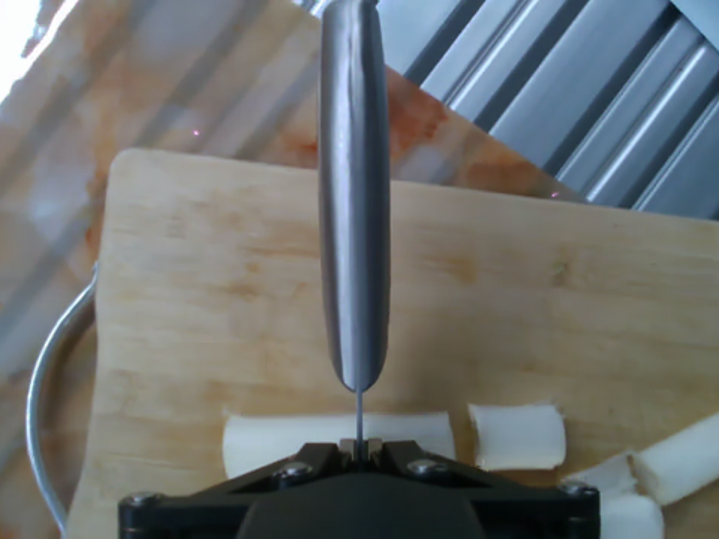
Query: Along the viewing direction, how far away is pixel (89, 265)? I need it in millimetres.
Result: 314
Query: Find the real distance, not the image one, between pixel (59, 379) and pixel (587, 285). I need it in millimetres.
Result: 243
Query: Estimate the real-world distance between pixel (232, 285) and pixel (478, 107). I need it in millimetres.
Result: 143
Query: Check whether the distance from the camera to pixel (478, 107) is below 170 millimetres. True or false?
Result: False
